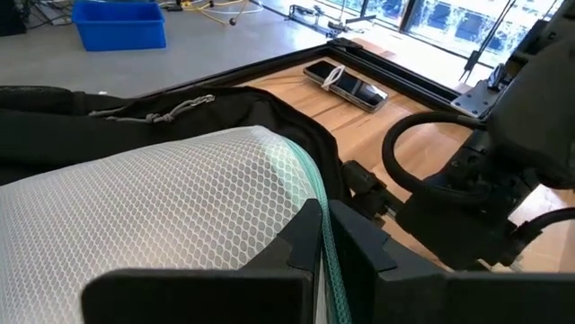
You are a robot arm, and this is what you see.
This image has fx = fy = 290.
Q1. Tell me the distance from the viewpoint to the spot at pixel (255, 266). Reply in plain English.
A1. Along the camera's viewing axis, the spot at pixel (255, 266) is 6.0 centimetres out.

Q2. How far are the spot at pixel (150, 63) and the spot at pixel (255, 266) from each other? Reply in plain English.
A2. The distance separating the spot at pixel (150, 63) and the spot at pixel (255, 266) is roughly 230.3 centimetres.

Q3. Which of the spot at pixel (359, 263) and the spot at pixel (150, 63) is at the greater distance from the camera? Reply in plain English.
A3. Between the spot at pixel (150, 63) and the spot at pixel (359, 263), the one that lies farther from the camera is the spot at pixel (150, 63).

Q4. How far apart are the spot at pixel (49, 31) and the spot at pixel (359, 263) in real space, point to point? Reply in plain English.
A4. Going straight from the spot at pixel (49, 31) to the spot at pixel (359, 263) covers 298.1 centimetres.

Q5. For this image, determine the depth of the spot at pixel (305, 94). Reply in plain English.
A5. The photo places the spot at pixel (305, 94) at a depth of 51.5 centimetres.

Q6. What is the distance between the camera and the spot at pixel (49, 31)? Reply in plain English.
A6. The camera's distance to the spot at pixel (49, 31) comes out to 217.7 centimetres.

